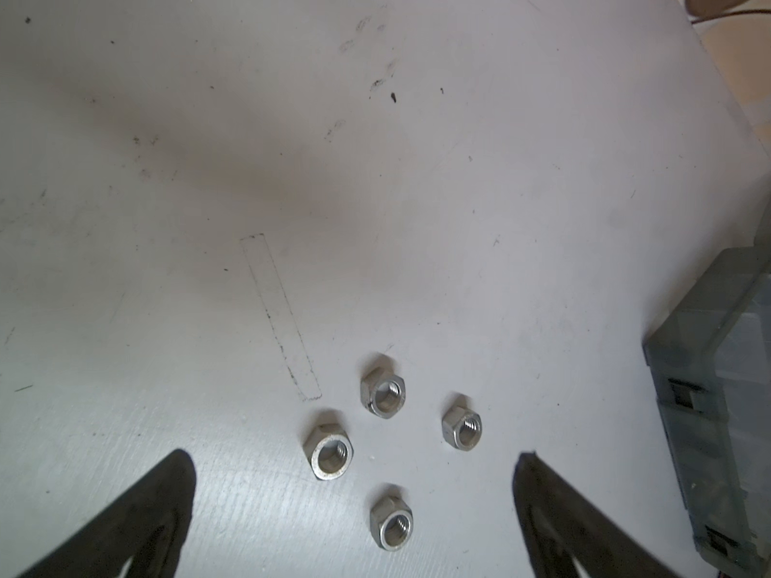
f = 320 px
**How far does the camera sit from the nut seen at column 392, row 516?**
roughly 0.193 m

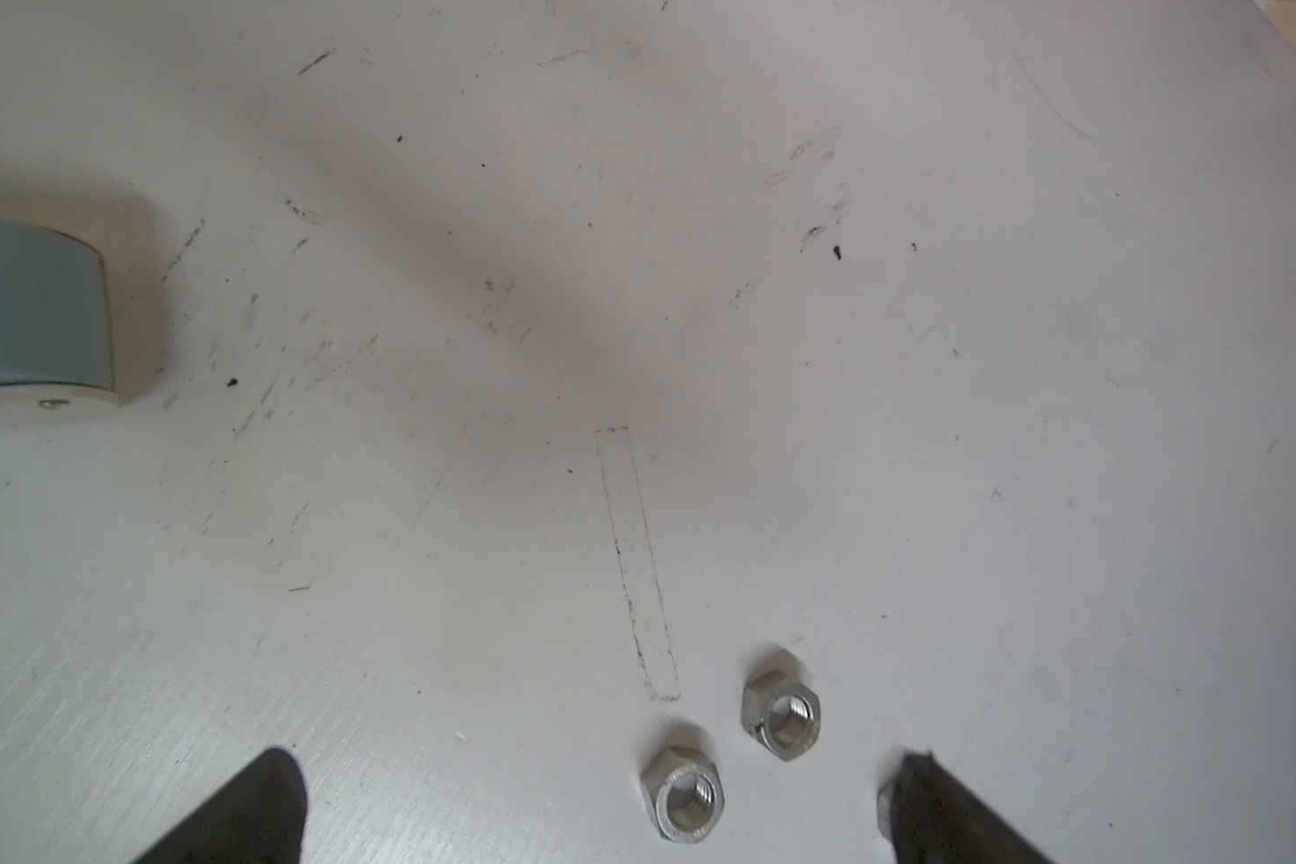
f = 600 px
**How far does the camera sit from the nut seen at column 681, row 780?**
roughly 0.198 m

